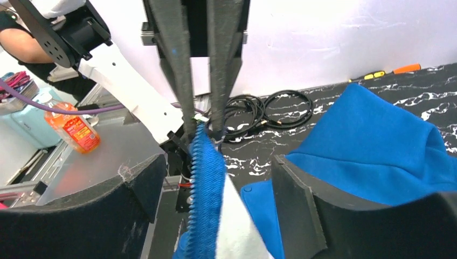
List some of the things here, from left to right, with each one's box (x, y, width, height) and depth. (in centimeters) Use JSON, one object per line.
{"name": "light blue box", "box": [0, 87, 61, 62], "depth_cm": 194.9}
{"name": "orange drink bottle", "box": [39, 93, 62, 61], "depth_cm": 67.2}
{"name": "coiled black cable", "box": [224, 90, 89, 52], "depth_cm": 68.6}
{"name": "orange screwdriver", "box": [392, 63, 29, 11], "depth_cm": 63.6}

